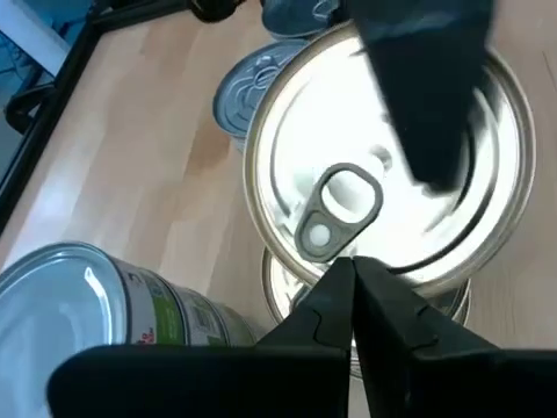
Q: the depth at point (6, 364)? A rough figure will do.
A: 0.14 m.
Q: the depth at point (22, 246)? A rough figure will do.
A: 0.45 m.
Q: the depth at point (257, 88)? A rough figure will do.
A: 0.24 m.
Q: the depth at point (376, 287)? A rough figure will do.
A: 0.08 m.
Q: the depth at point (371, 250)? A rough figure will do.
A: 0.12 m.
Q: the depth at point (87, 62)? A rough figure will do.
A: 0.61 m.
